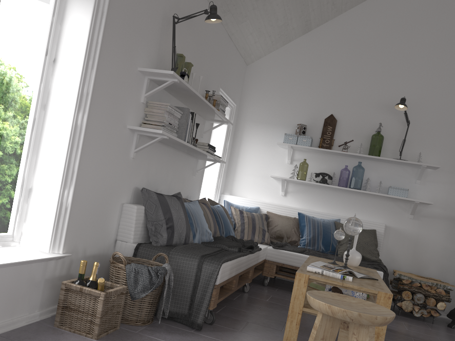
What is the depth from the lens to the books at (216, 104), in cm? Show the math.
Edge pixels: (207, 100), (228, 105)
Physical span across the line of sight ≈ 21.1 cm
Span in the image = sqrt((228 - 207)^2 + (105 - 100)^2) = 22 px
Focal length ≈ 450 px
Depth = focal length * physical span / span in the image = 450 * 21.1 / 22 = 431.6 cm
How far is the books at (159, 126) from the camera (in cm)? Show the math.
Edge pixels: (141, 123), (177, 129)
Physical span across the line of sight ≈ 27.9 cm
Span in the image = sqrt((177 - 141)^2 + (129 - 123)^2) = 36 px
Depth = focal length * physical span / span in the image = 450 * 27.9 / 36 = 348.8 cm
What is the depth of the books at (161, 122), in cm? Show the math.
Edge pixels: (144, 118), (178, 124)
Physical span across the line of sight ≈ 26.3 cm
Span in the image = sqrt((178 - 144)^2 + (124 - 118)^2) = 35 px
Depth = focal length * physical span / span in the image = 450 * 26.3 / 35 = 338.1 cm
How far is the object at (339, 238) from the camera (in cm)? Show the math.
Edge pixels: (341, 228), (331, 264)
Physical span across the line of sight ≈ 32.4 cm
Span in the image = sqrt((341 - 331)^2 + (264 - 228)^2) = 37 px
Depth = focal length * physical span / span in the image = 450 * 32.4 / 37 = 394.1 cm
